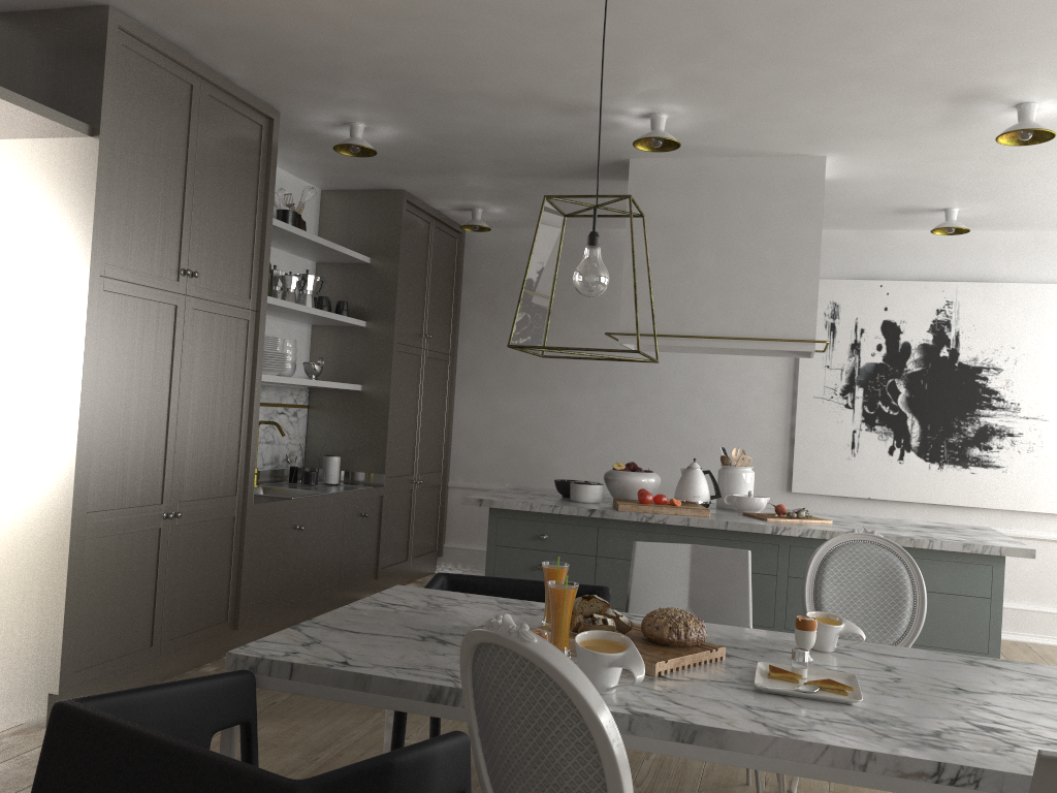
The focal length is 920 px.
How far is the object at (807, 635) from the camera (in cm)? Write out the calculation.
Edges: (806, 615), (804, 661)
Physical size: about 10.8 cm
Size in the image = sqrt((806 - 804)^2 + (661 - 615)^2) = 46 px
Depth = focal length * physical size / size in the image = 920 * 10.8 / 46 = 216.0 cm
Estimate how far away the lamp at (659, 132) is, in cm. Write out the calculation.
Edges: (632, 143), (680, 143)
Physical size: about 19.7 cm
Size in the image = 680 - 632 = 48 px
Depth = focal length * physical size / size in the image = 920 * 19.7 / 48 = 377.6 cm
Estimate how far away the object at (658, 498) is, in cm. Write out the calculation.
Edges: (637, 499), (680, 501)
Physical size: about 19.5 cm
Size in the image = sqrt((680 - 637)^2 + (501 - 499)^2) = 43 px
Depth = focal length * physical size / size in the image = 920 * 19.5 / 43 = 417.2 cm
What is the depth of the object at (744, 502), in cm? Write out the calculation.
Edges: (723, 498), (769, 500)
Physical size: about 21.5 cm
Size in the image = sqrt((769 - 723)^2 + (500 - 498)^2) = 46 px
Depth = focal length * physical size / size in the image = 920 * 21.5 / 46 = 430.0 cm
